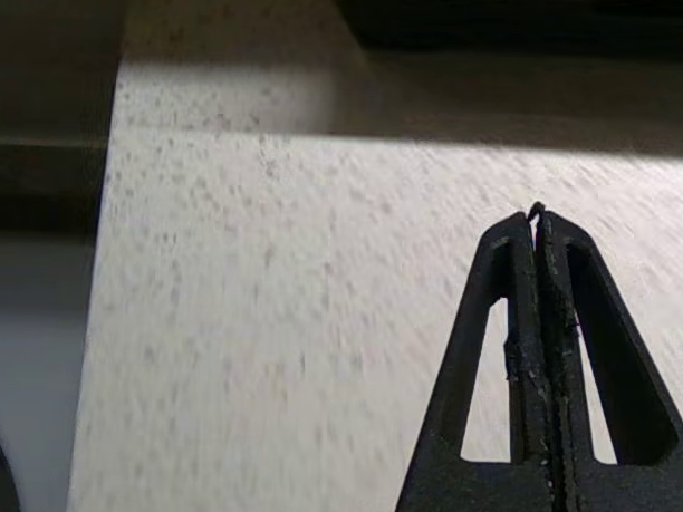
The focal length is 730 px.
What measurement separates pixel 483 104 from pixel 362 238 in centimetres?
7.2

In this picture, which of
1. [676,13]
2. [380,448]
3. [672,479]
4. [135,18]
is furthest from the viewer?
[135,18]

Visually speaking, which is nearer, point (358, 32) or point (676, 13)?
point (676, 13)

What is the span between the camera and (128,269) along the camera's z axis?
31.0cm

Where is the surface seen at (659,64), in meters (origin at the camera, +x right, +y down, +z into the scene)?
(0.126, -0.077, 0.274)

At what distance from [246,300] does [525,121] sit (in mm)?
131

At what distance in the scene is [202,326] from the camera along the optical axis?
0.300m

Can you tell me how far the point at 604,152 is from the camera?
0.274 metres

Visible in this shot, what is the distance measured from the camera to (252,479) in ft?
0.941

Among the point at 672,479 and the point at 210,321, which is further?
the point at 210,321

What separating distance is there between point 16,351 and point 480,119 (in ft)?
1.404

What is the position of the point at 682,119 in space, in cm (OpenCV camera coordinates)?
(13.4, -5.4, 26.9)

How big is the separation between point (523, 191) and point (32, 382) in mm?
428

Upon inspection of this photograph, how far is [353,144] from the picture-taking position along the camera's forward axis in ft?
0.974

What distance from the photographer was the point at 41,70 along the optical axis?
0.457 m

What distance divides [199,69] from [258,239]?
0.249ft

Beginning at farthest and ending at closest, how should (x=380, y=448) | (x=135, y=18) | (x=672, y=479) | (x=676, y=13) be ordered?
(x=135, y=18) > (x=380, y=448) > (x=676, y=13) > (x=672, y=479)

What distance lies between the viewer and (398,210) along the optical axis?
0.289m

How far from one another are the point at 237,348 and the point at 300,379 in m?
0.028

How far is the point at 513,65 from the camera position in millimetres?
288

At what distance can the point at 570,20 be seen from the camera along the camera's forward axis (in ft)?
0.820

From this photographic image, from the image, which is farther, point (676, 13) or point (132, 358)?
point (132, 358)

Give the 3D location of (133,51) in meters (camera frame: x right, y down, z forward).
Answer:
(-0.084, -0.084, 0.323)
